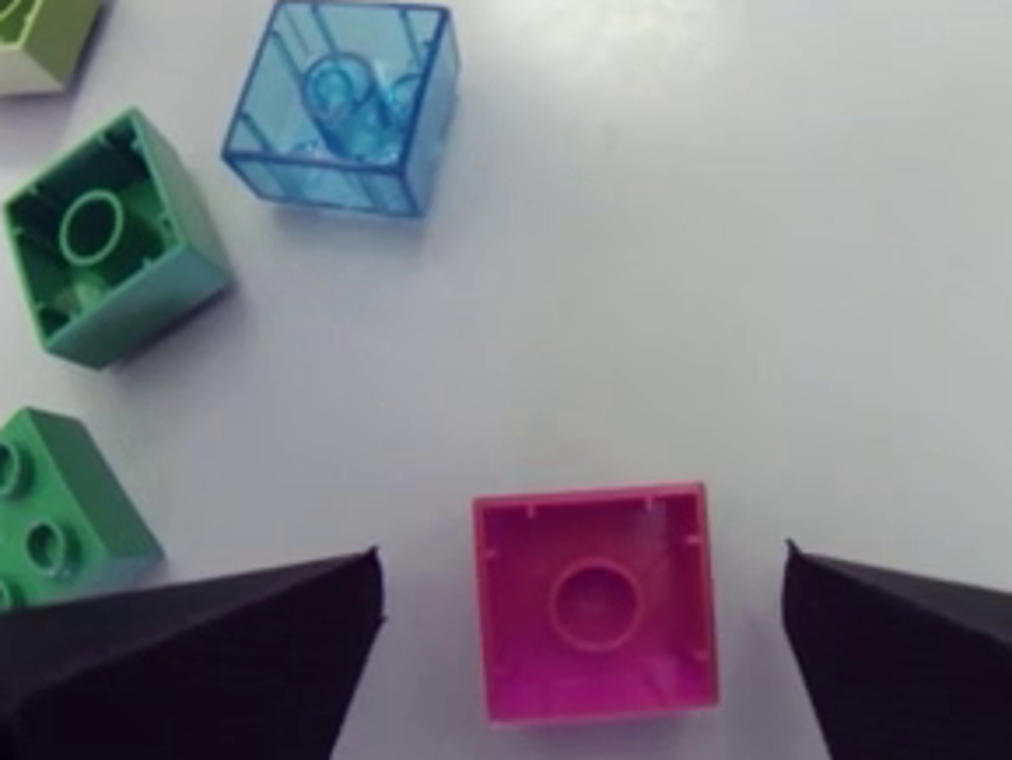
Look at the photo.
Going by the photo, to move the magenta brick located at (597, 635) to where the green four-stud brick located at (47, 509) is, would you go right or left?
(A) right
(B) left
B
The lime brick located at (19, 5) is where the magenta brick located at (597, 635) has to end up. Which way does it move, left or right?
(A) left
(B) right
A
Does the width of the magenta brick located at (597, 635) fall short of 2 centimetres?
(A) No
(B) Yes
A
State whether the dark green brick located at (113, 236) lies to the right or left of the magenta brick located at (597, 635) as seen in the image.
(A) left
(B) right
A
Compared to the lime brick located at (19, 5), which way vertically is the green four-stud brick located at (47, 509) in the image, down or up?
(A) up
(B) down
B
The magenta brick located at (597, 635) doesn't move. Which direction in the frame, up or down, does the lime brick located at (19, 5) have to travel to reach it?
(A) up
(B) down
B
Relative to the photo, should the magenta brick located at (597, 635) be pushed down or up so it arrives at the dark green brick located at (113, 236)?
(A) up
(B) down
A
